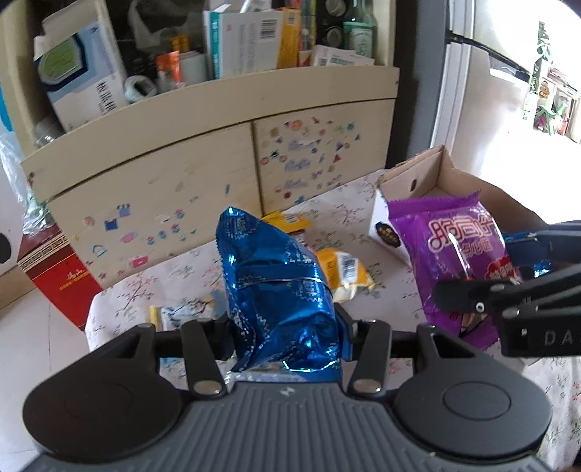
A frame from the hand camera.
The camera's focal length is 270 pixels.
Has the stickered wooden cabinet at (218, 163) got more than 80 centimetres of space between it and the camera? No
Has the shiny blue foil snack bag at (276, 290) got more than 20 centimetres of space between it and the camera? No
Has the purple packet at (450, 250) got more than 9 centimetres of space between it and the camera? Yes
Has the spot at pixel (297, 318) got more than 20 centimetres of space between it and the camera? No
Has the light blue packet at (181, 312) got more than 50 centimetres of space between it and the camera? No
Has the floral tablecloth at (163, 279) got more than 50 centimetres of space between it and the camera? No
